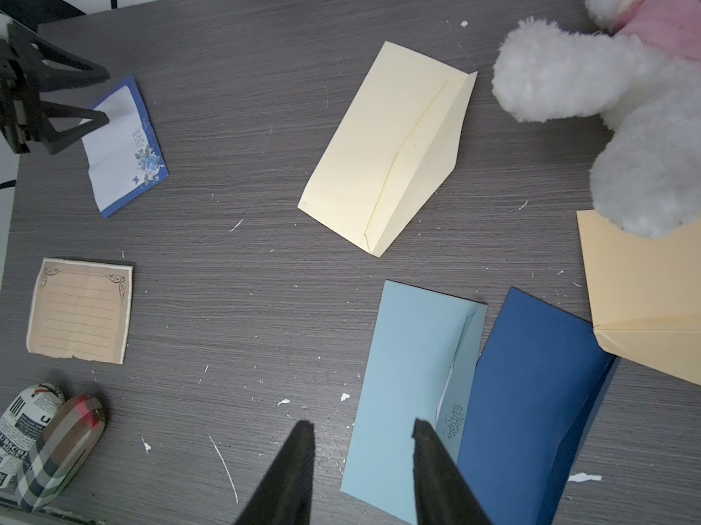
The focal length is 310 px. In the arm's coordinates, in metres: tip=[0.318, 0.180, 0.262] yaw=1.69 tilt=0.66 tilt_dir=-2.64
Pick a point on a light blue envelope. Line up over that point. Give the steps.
Light blue envelope: at (412, 362)
Spot straight below the gripper: (434, 344)
Error right in the image ≈ -0.023 m
Error up in the image ≈ -0.018 m
Image right, in the arm's axes = (cos(yaw), sin(yaw)) = (cos(1.69), sin(1.69)) = (-0.119, 0.993)
Image up, in the arm's axes = (-sin(yaw), cos(yaw)) = (-0.993, -0.119)
Move = error right × image right + error up × image up = -0.023 × (-0.119, 0.993) + (-0.018) × (-0.993, -0.119) = (0.021, -0.021) m
New position = tip + move = (0.318, 0.180) + (0.021, -0.021) = (0.339, 0.159) m
Length of the move = √(0.021² + (-0.021)²) = 0.030 m
Lined up to begin with (within 0.02 m)? 0.030 ≥ 0.02, so no
